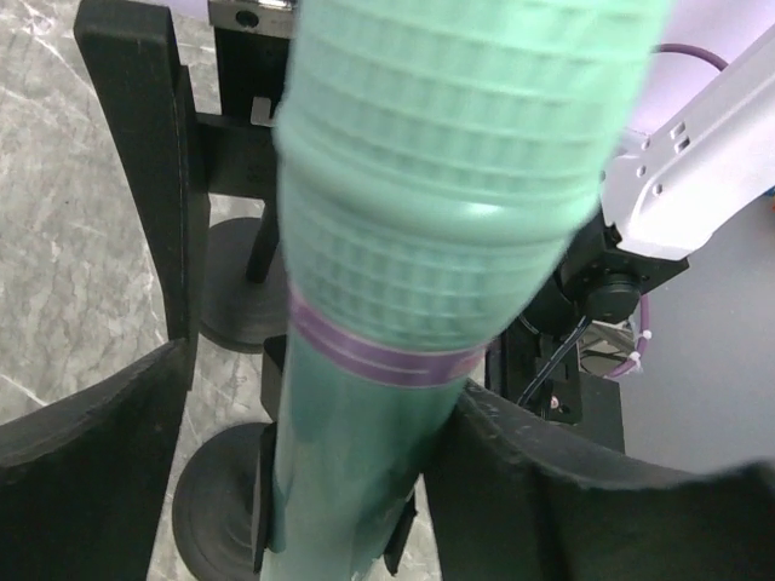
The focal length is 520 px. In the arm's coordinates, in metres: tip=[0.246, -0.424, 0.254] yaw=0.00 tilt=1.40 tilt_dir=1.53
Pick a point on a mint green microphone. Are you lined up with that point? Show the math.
Mint green microphone: at (459, 99)
Going straight down, the gripper lands at: (233, 484)
Gap right in the image: about -0.002 m
Gap up in the image: about -0.012 m (as if seen from straight overhead; perspective puts the point's pixel above the landing spot)
Image right, in the arm's axes = (cos(yaw), sin(yaw)) = (cos(0.00), sin(0.00)) = (1.000, 0.000)
Image up, in the arm's axes = (-sin(yaw), cos(yaw)) = (0.000, 1.000)
Move = gap right * image right + gap up * image up = -0.002 * (1.000, 0.000) + (-0.012) * (0.000, 1.000) = (-0.002, -0.012) m
Target = tip + move = (0.246, -0.424) + (-0.002, -0.012) = (0.244, -0.436) m
Length of the move = sqrt((-0.002)^2 + (-0.012)^2) = 0.012 m
Lined up (within 0.02 m)? 0.012 < 0.02, so yes
